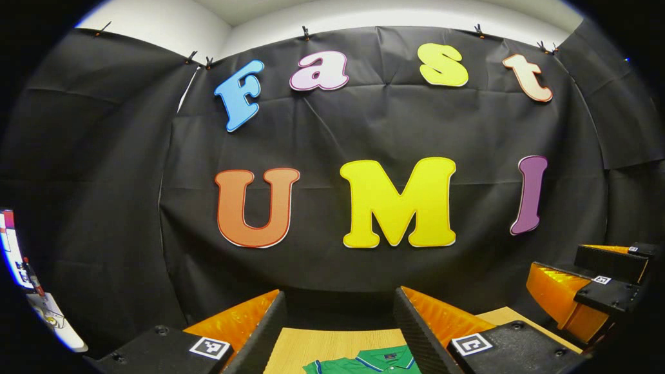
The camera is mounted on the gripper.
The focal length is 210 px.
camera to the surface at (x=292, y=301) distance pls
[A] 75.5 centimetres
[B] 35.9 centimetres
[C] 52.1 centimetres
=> [C]
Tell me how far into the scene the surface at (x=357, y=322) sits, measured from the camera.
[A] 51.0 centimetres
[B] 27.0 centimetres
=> [A]
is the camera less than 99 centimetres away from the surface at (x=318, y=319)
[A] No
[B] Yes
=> [B]
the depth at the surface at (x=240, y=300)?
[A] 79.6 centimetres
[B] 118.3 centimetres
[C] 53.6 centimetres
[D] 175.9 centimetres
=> [C]
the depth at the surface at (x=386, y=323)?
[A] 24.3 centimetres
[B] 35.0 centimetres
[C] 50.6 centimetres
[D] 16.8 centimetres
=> [C]
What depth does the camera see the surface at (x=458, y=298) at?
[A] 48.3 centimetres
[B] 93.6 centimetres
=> [A]
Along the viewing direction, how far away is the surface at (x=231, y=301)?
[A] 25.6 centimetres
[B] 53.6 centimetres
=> [B]
